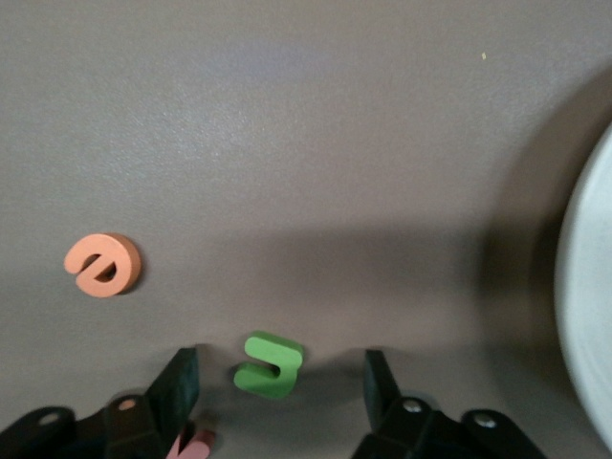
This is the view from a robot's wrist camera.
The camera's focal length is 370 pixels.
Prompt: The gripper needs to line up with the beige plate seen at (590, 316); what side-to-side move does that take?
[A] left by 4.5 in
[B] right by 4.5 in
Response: B

